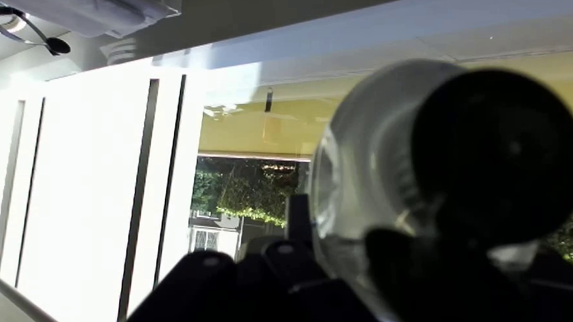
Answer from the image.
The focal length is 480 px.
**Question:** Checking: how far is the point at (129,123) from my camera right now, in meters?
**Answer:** About 1.173 m.

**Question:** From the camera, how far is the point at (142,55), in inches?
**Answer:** About 33.1 in.

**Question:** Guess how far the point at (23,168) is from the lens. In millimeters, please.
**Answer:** About 1746 mm.

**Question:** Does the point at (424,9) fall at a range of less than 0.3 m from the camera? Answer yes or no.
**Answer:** No.

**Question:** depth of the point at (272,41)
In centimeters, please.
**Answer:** About 61.7 cm.

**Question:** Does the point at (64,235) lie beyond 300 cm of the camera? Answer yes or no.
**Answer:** No.

